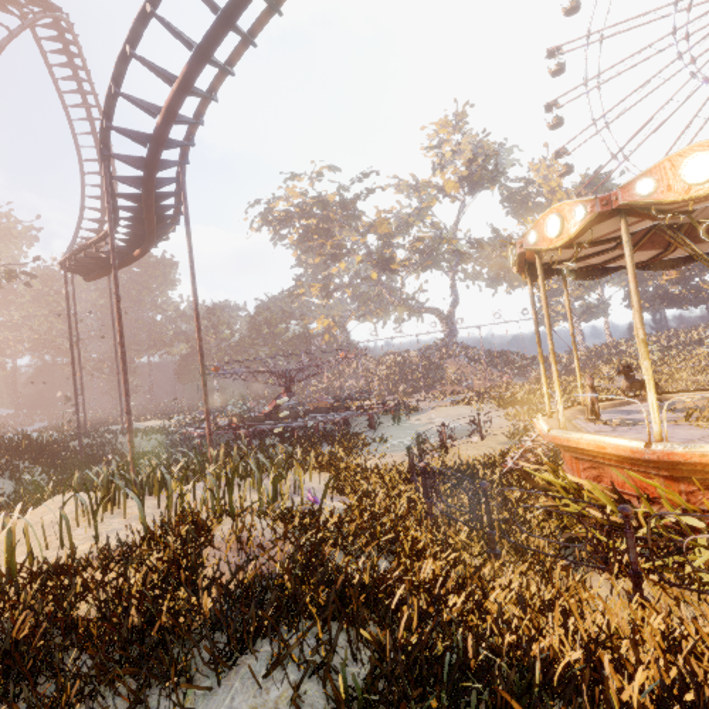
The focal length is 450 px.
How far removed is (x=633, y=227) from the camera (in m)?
7.95

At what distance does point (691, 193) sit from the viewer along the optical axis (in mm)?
6001

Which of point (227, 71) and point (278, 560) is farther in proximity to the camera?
point (227, 71)

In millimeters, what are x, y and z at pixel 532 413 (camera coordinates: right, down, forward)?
(7542, 2525, 20099)

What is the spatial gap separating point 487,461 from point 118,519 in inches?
356

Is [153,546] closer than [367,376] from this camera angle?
Yes

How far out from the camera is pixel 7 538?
5816 millimetres

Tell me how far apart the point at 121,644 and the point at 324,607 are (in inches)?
74.0

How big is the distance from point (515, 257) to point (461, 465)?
5.48 meters

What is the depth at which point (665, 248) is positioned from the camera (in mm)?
10692

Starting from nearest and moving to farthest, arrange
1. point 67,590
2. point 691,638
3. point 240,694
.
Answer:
point 240,694
point 691,638
point 67,590

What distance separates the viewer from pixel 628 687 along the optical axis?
10.6 feet

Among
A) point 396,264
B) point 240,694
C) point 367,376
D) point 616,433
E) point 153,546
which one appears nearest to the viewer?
point 240,694

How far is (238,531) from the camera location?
6.17m

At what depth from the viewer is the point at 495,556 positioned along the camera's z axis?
274 inches

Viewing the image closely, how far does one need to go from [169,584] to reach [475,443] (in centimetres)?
1209

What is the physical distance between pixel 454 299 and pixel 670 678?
59171 millimetres

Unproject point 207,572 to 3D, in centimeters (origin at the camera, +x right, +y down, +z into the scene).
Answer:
(-177, 260, 533)

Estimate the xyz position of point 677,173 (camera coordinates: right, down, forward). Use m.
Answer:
(4.08, -2.30, 6.09)

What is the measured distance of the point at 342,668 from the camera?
328 cm

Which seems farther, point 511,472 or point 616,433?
point 511,472

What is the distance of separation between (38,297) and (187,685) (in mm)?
86513

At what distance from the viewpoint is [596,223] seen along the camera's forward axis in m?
7.04
